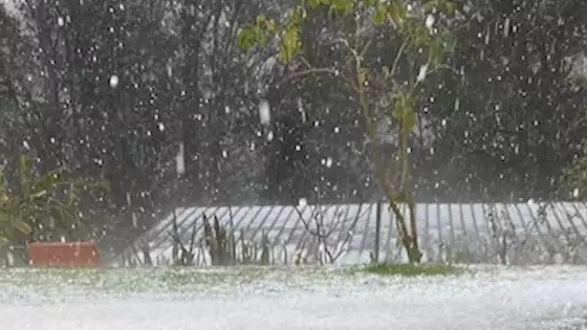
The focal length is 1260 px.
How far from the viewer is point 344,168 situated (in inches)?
592

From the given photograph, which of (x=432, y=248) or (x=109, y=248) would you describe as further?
(x=109, y=248)

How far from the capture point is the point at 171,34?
51.1 ft

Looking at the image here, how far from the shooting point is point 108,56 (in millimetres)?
15190

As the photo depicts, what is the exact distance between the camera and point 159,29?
15509mm

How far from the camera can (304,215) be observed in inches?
395

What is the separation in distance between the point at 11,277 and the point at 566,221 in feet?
13.6

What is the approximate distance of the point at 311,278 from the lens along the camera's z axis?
5.94 metres

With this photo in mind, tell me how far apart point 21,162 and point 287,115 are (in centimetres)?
702

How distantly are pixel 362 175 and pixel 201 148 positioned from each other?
2109 mm

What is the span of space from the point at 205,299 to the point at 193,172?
10.4 m

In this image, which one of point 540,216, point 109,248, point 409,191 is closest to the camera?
point 409,191

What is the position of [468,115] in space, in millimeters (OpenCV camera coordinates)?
(1929, -544, 13930)

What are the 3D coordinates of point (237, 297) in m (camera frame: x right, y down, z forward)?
(-0.24, 0.56, 5.32)

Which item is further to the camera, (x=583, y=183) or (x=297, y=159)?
(x=297, y=159)

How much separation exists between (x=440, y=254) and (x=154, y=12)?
874 cm

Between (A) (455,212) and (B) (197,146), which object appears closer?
(A) (455,212)

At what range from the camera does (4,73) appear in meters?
15.1

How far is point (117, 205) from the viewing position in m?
15.3

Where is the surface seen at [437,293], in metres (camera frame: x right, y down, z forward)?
(0.61, 0.55, 5.32)

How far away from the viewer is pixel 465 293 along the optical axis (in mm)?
5303

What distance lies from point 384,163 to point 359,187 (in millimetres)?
2476

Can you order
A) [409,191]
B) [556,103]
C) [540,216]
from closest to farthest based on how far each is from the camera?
[409,191] < [540,216] < [556,103]
